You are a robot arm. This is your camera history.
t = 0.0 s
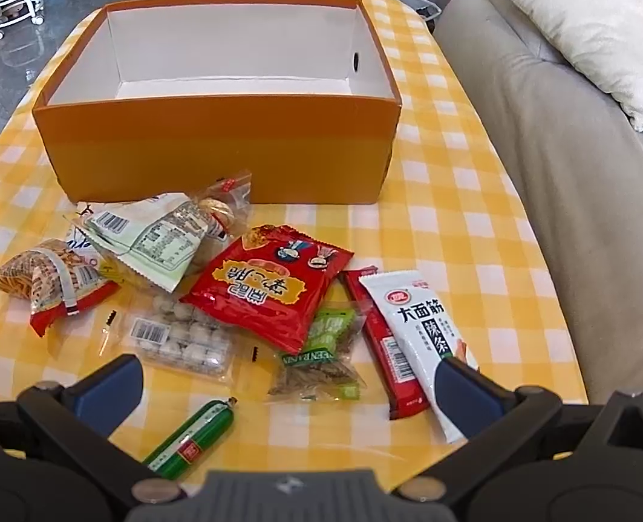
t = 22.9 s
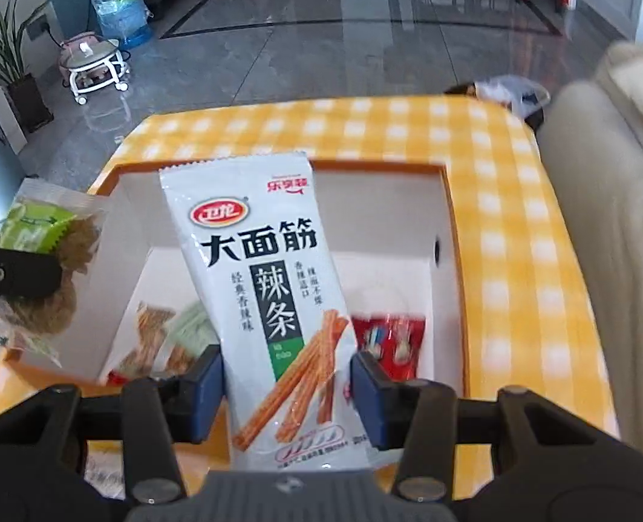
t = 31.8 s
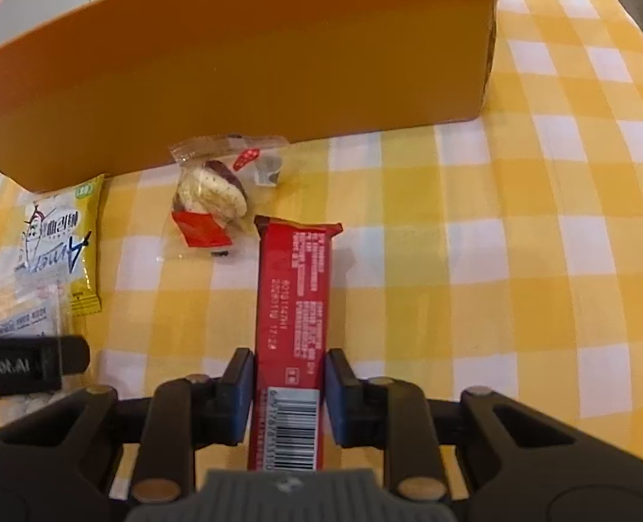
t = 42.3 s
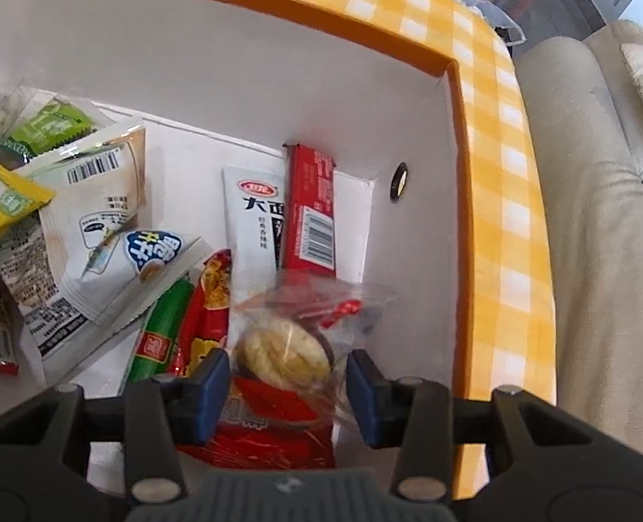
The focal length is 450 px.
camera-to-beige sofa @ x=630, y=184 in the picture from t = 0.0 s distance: 0.49 meters
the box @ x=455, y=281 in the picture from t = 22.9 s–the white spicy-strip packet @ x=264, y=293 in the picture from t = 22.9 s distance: 0.18 meters
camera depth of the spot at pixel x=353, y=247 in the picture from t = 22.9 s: 0.43 meters
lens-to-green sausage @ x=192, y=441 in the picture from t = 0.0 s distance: 0.26 meters
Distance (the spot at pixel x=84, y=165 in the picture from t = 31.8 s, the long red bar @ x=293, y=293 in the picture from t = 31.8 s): 0.17 meters
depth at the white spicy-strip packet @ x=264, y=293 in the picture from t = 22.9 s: 0.15 meters
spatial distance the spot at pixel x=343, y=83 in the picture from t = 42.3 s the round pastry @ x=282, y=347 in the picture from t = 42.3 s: 0.15 meters
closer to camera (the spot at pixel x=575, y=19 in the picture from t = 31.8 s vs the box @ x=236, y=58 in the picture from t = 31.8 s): the box @ x=236, y=58 in the picture from t = 31.8 s
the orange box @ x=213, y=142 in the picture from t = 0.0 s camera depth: 0.34 meters
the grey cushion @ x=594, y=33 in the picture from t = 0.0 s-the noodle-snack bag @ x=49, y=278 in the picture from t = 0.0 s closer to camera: the noodle-snack bag
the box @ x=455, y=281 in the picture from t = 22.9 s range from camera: 0.29 meters
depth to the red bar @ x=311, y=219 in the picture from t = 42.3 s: 0.23 meters
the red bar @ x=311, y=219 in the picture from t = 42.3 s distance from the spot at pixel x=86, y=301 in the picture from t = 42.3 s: 0.11 meters
